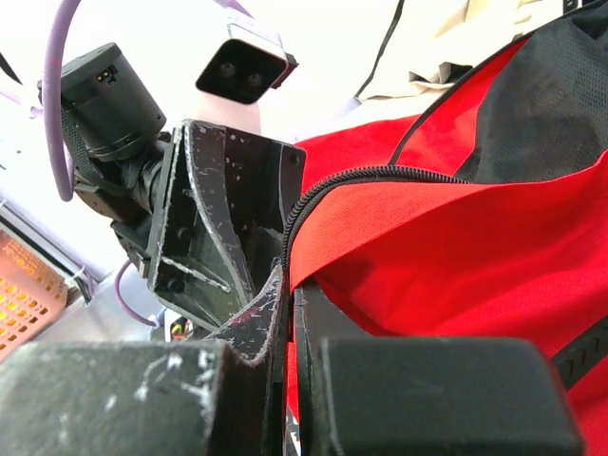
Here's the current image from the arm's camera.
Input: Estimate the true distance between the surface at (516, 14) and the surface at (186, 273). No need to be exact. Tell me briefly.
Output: roughly 62 cm
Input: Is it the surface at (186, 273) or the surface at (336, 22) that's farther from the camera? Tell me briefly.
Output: The surface at (336, 22), by depth.
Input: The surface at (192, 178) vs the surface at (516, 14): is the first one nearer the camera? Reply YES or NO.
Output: YES
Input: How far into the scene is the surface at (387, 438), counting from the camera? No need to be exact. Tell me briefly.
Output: Depth: 3 cm.
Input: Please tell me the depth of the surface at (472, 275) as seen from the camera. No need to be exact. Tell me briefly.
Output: It's roughly 18 cm from the lens.
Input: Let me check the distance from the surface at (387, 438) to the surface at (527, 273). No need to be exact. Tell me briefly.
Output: Around 19 cm.
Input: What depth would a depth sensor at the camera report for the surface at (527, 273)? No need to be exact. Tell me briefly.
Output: Close to 19 cm.
